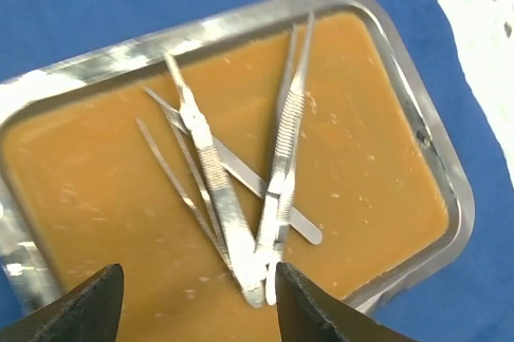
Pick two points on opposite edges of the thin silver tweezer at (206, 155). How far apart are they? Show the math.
Physical span ~ 13.9 cm
Edge pixels: (168, 54), (262, 305)
Span in the image = sqrt((262 - 168)**2 + (305 - 54)**2) = 268 px
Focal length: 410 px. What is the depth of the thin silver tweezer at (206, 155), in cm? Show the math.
Distance from the camera = focal length * physical span / span in the image = 410 * 13.9 / 268 = 21.3 cm
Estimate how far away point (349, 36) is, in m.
0.256
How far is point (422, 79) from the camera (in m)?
0.268
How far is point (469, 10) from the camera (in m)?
0.319
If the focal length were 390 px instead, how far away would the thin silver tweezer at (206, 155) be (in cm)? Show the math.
Distance from the camera = focal length * physical span / span in the image = 390 * 13.9 / 268 = 20.2 cm
